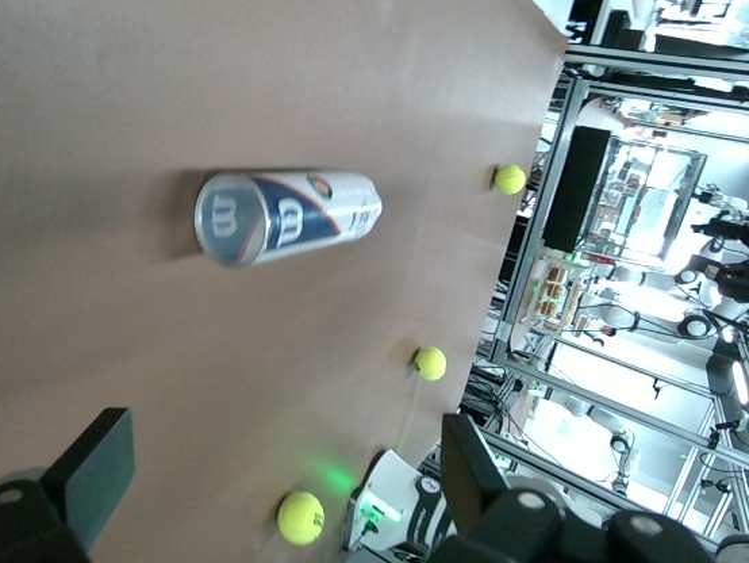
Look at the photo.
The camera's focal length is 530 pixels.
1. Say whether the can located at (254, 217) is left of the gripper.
Yes
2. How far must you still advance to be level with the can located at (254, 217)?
It's 27.6 cm.
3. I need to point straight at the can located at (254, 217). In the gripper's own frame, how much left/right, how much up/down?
Move 4.5 cm left and 6.0 cm up.
